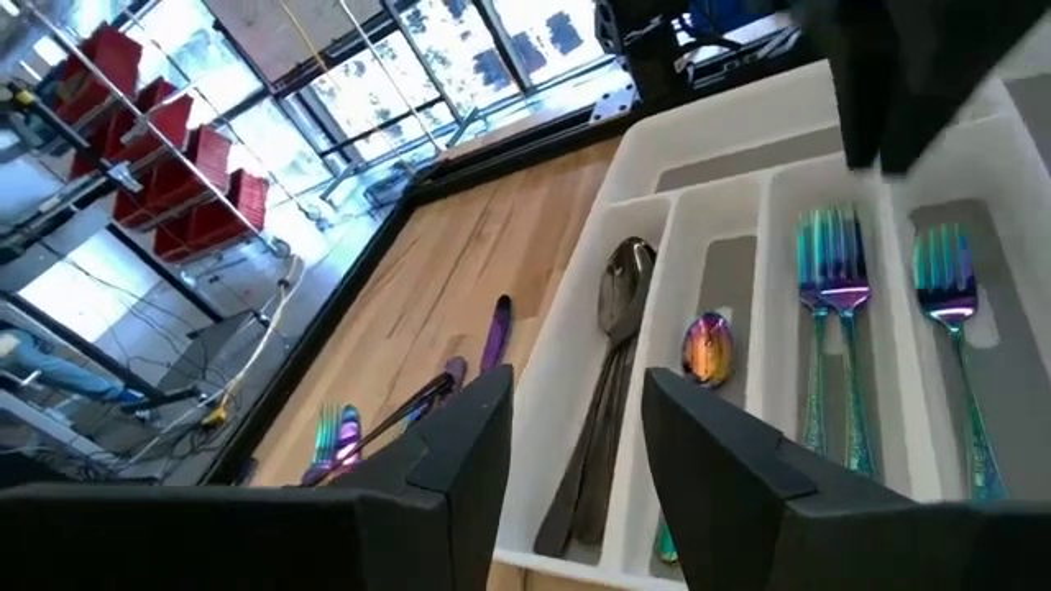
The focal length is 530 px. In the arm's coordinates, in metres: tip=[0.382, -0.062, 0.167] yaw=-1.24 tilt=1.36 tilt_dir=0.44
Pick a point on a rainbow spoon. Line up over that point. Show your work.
Rainbow spoon: at (706, 348)
Going straight down, the gripper lands: below the picture
Error right in the picture ≈ 0.027 m
Error up in the picture ≈ 0.147 m
Picture right, in the arm's axes = (cos(yaw), sin(yaw)) = (cos(-1.24), sin(-1.24)) = (0.325, -0.946)
Picture up, in the arm's axes = (-sin(yaw), cos(yaw)) = (0.946, 0.325)
Move = error right · picture right + error up · picture up = 0.027 · (0.325, -0.946) + 0.147 · (0.946, 0.325) = (0.148, 0.022) m
New position = tip + move = (0.382, -0.062) + (0.148, 0.022) = (0.530, -0.040) m
Length of the move = √(0.148² + 0.022²) = 0.150 m
Lined up to begin with (within 0.02 m)? 0.150 ≥ 0.02, so no
